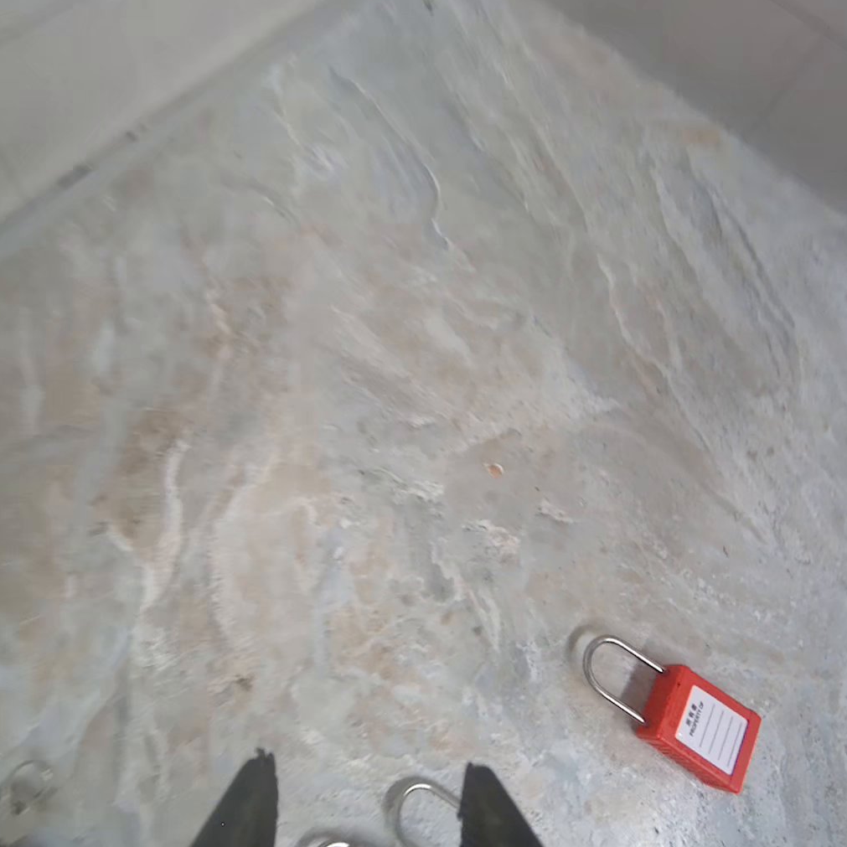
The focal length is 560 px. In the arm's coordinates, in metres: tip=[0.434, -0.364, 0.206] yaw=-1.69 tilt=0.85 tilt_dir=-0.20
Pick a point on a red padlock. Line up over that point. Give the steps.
Red padlock: at (699, 726)
Where the gripper would land: (323, 733)
Offset right in the image: about 0.184 m
Offset up in the image: about 0.001 m
Image right, in the arm's axes = (cos(yaw), sin(yaw)) = (cos(-1.69), sin(-1.69)) = (-0.119, -0.993)
Image up, in the arm's axes = (-sin(yaw), cos(yaw)) = (0.993, -0.119)
Move = offset right * image right + offset up * image up = 0.184 * (-0.119, -0.993) + 0.001 * (0.993, -0.119) = (-0.021, -0.183) m
New position = tip + move = (0.434, -0.364) + (-0.021, -0.183) = (0.413, -0.547) m
Length of the move = sqrt((-0.021)^2 + (-0.183)^2) = 0.184 m
Lined up before moving (within 0.02 m)? 0.184 >= 0.02, so no
